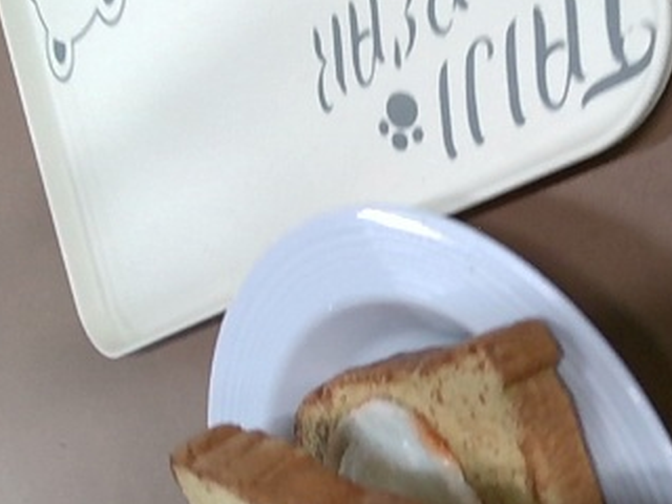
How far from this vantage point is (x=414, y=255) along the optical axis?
0.234m

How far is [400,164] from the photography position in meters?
0.277

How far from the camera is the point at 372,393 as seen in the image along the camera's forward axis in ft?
0.821

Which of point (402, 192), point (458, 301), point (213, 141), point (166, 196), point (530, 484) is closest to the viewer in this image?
point (530, 484)

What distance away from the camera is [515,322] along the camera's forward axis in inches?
7.92

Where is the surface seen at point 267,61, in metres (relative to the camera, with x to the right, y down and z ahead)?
(-0.026, -0.074, 0.327)

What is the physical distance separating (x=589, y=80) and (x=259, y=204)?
166 millimetres

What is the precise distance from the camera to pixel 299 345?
0.293 m

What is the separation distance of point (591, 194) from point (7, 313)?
50.4cm

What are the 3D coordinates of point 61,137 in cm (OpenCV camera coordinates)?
(-15.2, -6.4, 48.5)

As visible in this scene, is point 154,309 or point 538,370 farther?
point 154,309

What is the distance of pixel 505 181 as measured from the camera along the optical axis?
23.4 centimetres

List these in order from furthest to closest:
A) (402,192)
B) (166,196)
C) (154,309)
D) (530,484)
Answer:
(154,309) → (166,196) → (402,192) → (530,484)

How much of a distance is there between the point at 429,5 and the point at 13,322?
0.455m

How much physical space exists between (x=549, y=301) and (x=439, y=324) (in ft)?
0.165

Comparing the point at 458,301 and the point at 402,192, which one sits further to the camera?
the point at 402,192

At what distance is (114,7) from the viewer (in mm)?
416

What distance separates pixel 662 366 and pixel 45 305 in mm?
443

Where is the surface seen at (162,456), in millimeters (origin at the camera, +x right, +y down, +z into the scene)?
(-93, 112, 459)

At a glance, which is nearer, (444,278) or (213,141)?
(444,278)

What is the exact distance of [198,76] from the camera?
367 millimetres

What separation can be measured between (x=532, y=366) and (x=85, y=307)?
0.334m

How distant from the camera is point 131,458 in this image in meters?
0.491
